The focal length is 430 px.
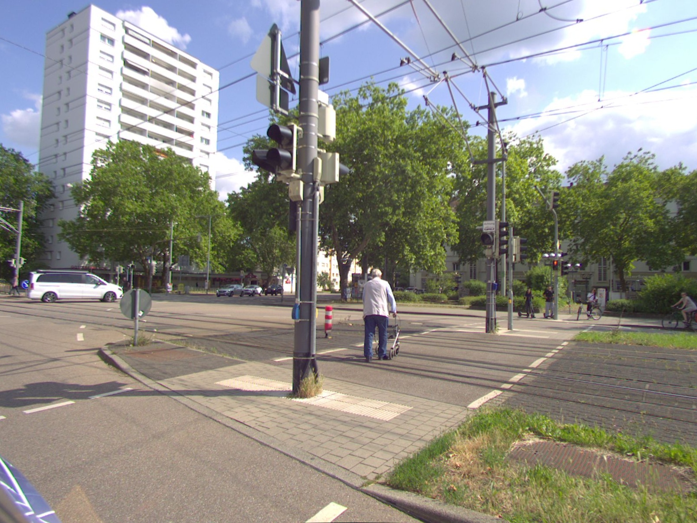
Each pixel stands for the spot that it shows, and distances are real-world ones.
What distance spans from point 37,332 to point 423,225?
87.7ft

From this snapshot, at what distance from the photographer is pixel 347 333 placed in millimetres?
13119

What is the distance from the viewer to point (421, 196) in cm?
3496

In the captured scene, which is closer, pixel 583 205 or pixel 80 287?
pixel 80 287

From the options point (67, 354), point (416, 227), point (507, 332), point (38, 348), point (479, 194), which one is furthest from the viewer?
point (479, 194)

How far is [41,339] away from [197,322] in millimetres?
5968

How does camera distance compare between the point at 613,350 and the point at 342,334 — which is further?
the point at 342,334

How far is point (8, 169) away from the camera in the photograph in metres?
71.5

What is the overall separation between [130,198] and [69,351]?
5515 cm

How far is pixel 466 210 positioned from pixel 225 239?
36.2m

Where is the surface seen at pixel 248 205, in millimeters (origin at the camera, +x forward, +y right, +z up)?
(40002, -9117, 5043)

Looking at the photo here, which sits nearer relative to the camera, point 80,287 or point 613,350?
point 613,350

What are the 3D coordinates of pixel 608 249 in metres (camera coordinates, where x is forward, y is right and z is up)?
(54.04, 32.66, 1.53)

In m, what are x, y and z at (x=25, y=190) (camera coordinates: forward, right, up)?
(68.19, -50.08, 10.68)

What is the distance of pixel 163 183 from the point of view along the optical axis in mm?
64246

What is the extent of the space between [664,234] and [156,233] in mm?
61970

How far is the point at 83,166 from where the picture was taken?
7145cm

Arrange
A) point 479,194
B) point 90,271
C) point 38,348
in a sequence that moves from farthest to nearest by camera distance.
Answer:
point 479,194
point 90,271
point 38,348

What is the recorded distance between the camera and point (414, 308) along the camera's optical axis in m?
32.0

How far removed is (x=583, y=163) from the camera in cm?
5628

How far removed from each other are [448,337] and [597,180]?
171 ft

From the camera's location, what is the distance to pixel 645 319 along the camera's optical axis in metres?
23.7

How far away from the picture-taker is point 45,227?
77447 mm
